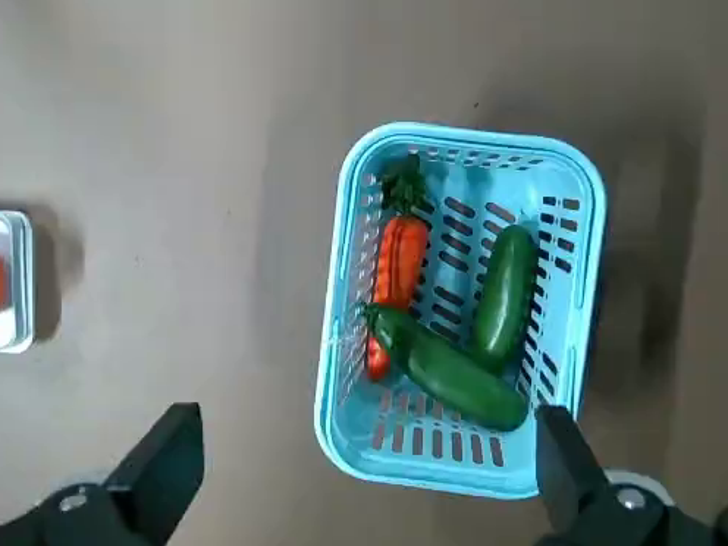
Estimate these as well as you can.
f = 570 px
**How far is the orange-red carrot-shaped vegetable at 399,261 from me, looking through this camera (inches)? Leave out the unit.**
21.3

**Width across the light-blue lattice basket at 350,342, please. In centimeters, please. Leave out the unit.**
20.0

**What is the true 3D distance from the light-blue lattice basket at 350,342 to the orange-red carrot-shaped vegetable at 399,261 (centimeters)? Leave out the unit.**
9.3

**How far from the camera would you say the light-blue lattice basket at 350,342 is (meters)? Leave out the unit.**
0.487

